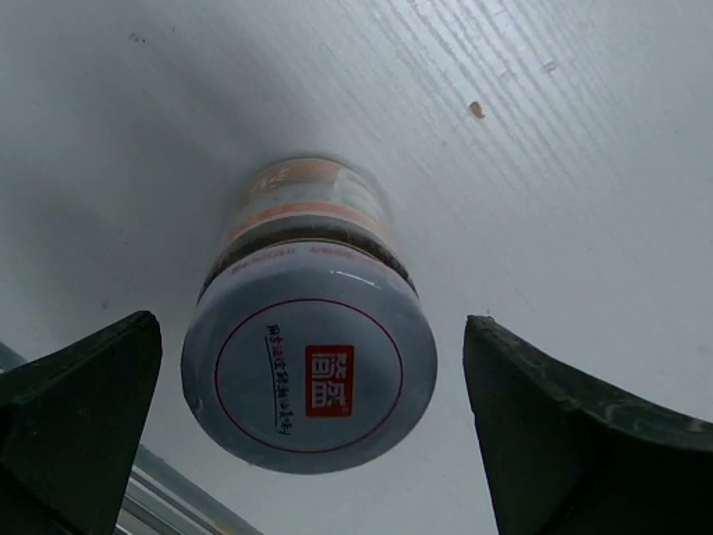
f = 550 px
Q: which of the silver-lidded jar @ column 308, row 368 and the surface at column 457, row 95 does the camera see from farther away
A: surface at column 457, row 95
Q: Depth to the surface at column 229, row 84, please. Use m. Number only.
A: 0.187
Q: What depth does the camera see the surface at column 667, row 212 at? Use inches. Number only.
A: 8.8
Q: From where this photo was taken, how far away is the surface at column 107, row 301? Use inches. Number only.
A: 8.5
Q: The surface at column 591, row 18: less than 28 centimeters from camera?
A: yes
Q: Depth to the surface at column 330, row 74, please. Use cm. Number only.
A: 18.9
